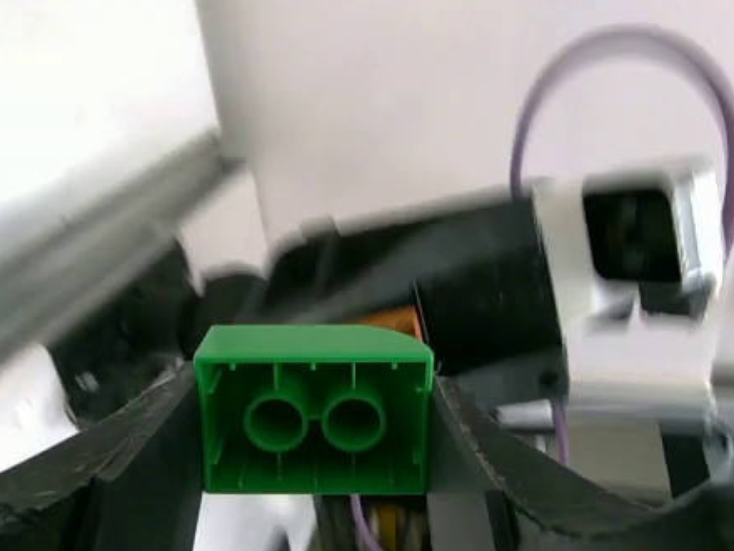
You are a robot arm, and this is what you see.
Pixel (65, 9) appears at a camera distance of 19.4 inches.
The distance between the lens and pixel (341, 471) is 5.2 inches.
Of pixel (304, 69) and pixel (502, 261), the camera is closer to pixel (502, 261).
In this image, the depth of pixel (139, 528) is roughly 3.4 inches.
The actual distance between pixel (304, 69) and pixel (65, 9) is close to 11.4 inches.
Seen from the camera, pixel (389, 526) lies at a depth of 195.1 inches.
